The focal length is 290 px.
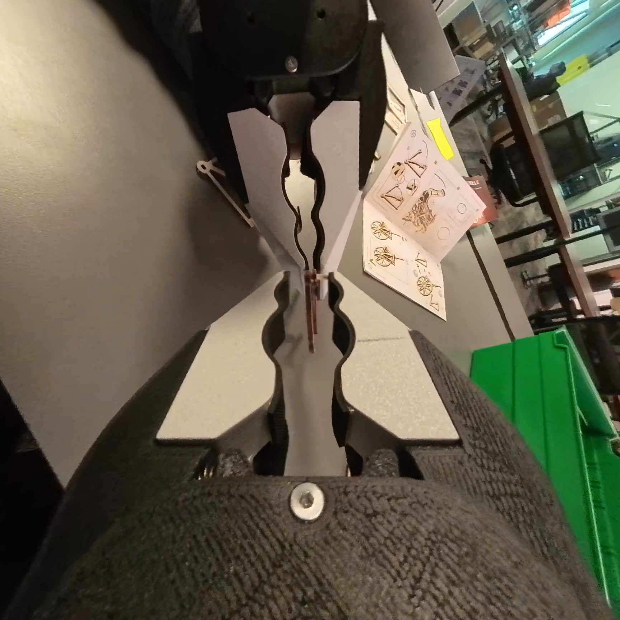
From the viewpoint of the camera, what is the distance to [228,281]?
17.6 cm

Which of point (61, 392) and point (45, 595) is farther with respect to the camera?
point (61, 392)

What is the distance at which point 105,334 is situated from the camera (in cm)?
12.9

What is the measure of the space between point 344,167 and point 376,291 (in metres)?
0.154

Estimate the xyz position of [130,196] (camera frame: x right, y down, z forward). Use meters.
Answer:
(-0.093, -0.060, 0.149)

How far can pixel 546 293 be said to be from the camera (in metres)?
4.234

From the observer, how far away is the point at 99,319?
12.9cm

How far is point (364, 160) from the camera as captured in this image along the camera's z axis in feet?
0.471

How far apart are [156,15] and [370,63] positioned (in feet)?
0.455

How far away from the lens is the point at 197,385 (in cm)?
7.7

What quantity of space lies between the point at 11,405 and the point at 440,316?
367 mm

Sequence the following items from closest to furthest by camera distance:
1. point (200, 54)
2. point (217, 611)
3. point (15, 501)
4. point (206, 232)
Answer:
1. point (217, 611)
2. point (15, 501)
3. point (200, 54)
4. point (206, 232)

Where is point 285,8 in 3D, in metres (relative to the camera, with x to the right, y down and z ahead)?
(-0.010, -0.129, 0.118)

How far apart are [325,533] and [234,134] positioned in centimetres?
15.3

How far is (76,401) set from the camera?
0.119 metres

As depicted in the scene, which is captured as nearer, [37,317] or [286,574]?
[286,574]

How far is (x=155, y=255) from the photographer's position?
151mm

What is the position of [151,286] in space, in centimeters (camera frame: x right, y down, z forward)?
(-8.0, -1.3, 14.6)

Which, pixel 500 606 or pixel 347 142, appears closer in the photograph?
pixel 500 606

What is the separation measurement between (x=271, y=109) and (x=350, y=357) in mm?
146

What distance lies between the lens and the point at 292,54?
124mm

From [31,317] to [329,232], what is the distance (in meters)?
0.134

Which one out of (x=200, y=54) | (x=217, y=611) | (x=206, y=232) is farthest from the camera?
(x=206, y=232)
